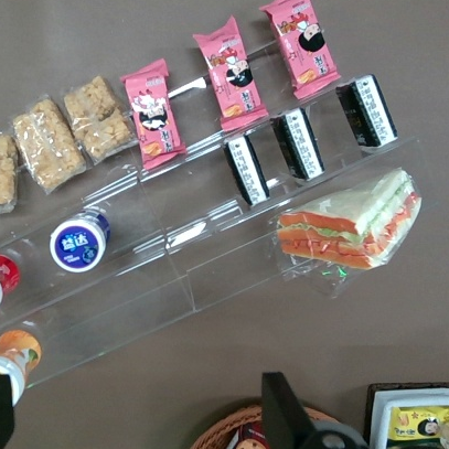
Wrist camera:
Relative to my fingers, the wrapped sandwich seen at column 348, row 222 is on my right.
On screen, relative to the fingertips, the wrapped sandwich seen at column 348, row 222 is higher.
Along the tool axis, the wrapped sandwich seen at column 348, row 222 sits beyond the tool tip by 21 cm.
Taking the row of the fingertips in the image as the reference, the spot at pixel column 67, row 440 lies below it.
